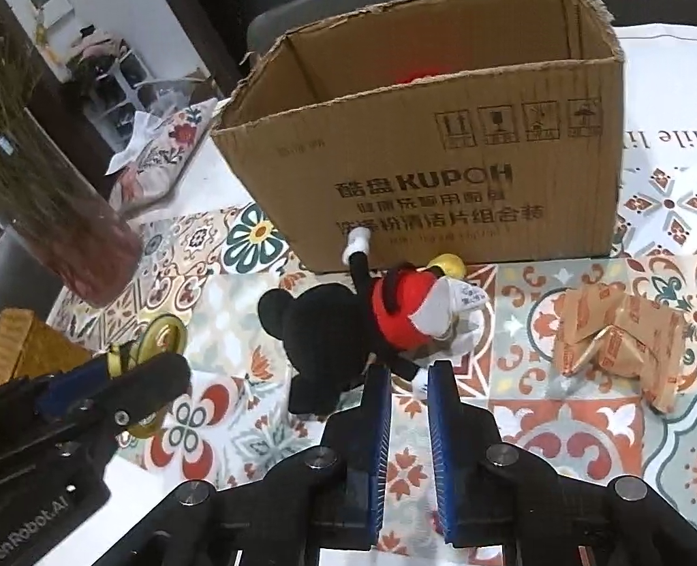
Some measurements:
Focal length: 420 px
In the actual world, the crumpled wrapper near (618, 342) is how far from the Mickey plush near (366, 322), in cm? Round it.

Approximately 14 centimetres.

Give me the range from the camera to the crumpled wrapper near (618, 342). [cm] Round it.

Its depth is about 18 centimetres.

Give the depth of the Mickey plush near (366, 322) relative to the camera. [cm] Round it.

The depth is 23 centimetres.

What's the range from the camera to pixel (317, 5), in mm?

560 millimetres or so.

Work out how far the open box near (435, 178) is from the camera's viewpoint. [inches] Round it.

Approximately 9 inches.

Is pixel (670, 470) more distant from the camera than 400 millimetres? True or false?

False.

